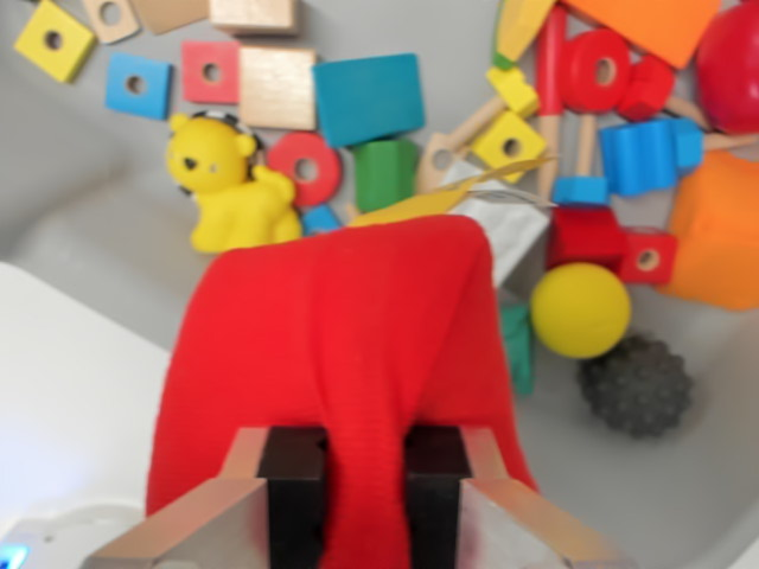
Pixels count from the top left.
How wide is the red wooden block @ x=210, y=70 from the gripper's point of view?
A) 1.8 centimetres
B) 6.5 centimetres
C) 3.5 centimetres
C) 3.5 centimetres
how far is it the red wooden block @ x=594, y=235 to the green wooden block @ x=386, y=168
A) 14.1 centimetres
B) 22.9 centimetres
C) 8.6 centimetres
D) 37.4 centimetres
A) 14.1 centimetres
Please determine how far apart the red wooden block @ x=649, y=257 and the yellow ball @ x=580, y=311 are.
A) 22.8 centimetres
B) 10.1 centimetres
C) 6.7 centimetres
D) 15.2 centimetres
C) 6.7 centimetres
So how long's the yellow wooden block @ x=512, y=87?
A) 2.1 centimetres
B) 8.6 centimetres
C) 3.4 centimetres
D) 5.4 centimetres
C) 3.4 centimetres
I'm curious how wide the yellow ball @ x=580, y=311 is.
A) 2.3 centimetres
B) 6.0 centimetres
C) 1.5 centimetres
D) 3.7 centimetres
B) 6.0 centimetres
